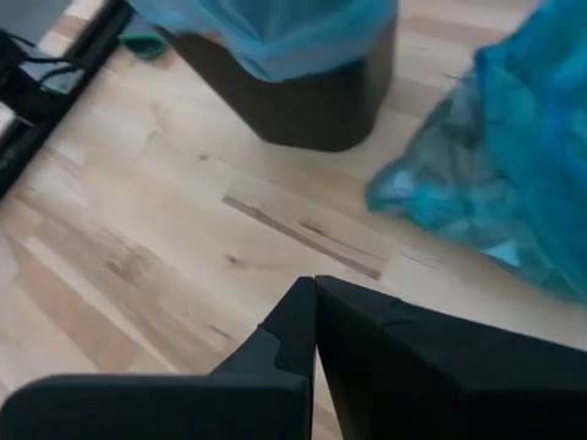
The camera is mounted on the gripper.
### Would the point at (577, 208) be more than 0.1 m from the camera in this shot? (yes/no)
yes

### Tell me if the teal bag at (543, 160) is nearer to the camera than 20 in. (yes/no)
yes

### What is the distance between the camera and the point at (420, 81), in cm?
Around 44.0 cm.

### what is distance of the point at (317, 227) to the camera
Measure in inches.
16.1 in or so.

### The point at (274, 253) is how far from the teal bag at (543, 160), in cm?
About 24.6 cm apart.

